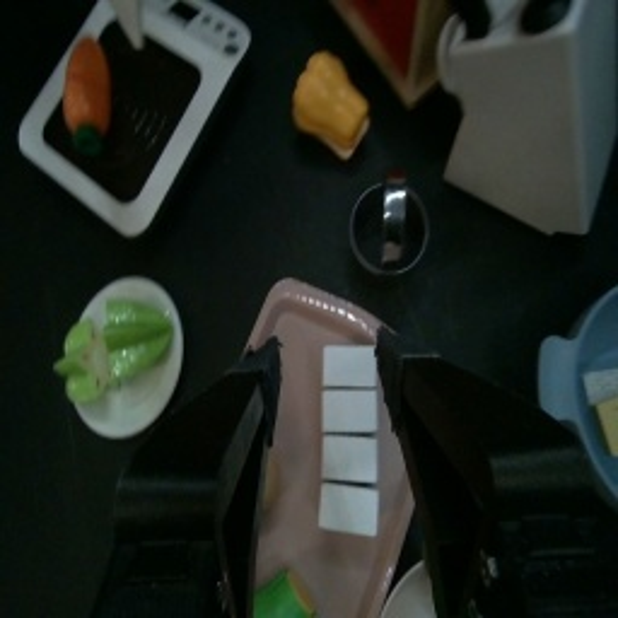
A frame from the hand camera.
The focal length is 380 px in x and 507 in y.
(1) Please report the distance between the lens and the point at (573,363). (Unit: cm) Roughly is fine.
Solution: That's 23 centimetres.
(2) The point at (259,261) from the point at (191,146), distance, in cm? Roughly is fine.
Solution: It comes to 9 centimetres.
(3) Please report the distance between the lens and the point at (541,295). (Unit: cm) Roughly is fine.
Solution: About 28 centimetres.
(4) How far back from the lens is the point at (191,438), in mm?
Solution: Its depth is about 84 millimetres.
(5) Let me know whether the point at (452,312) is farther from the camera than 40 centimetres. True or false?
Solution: false
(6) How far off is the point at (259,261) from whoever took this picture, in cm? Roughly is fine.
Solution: About 31 centimetres.
